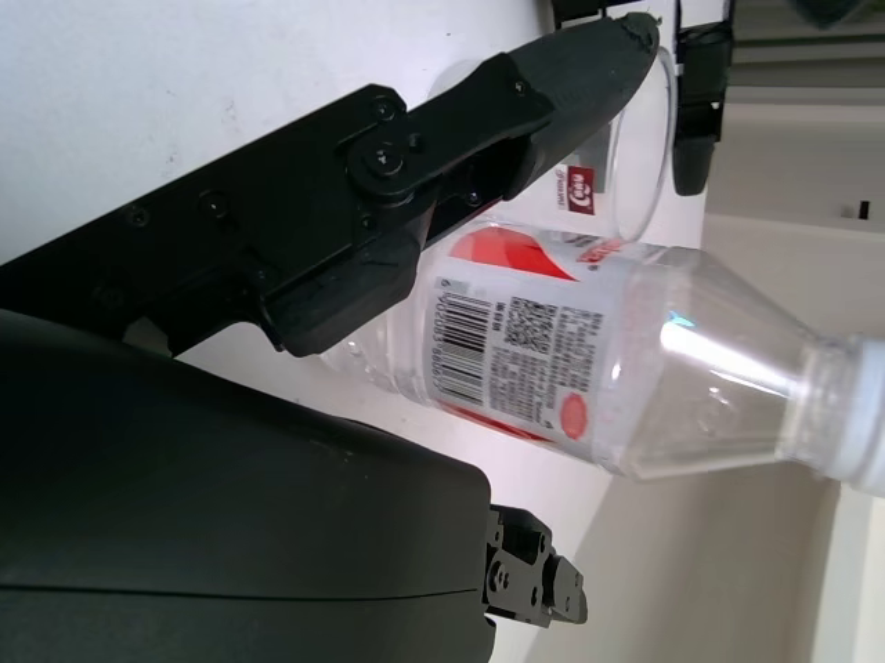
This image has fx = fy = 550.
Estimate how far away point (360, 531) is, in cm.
7.0
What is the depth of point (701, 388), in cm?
11.6
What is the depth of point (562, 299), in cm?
12.2
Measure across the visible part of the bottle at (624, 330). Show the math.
True span ≈ 5.4 cm
Endpoints: (606, 468), (637, 244)
Apparent span = √((637 - 606)² + (468 - 244)²) = 226 px
